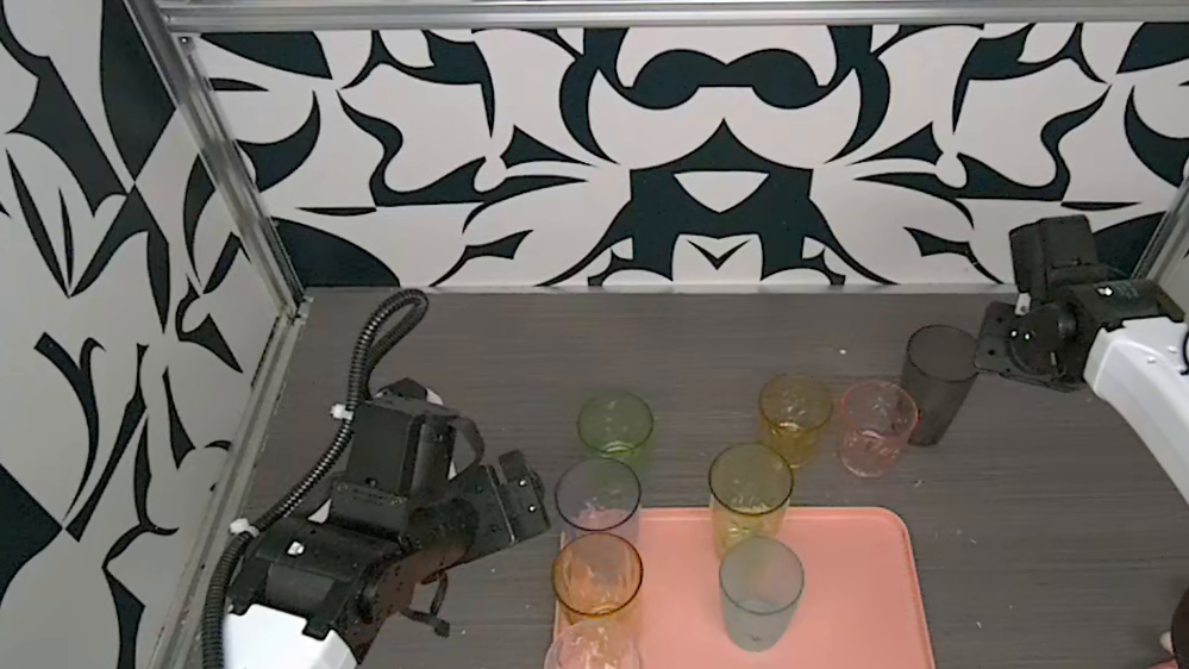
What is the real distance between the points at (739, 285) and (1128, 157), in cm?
52.2
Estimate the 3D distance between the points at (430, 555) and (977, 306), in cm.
91.1
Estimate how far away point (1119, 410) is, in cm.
63.8
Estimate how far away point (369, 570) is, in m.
0.506
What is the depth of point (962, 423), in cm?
105.1
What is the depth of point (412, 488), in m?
0.575
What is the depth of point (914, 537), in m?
0.994
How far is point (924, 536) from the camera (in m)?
1.002
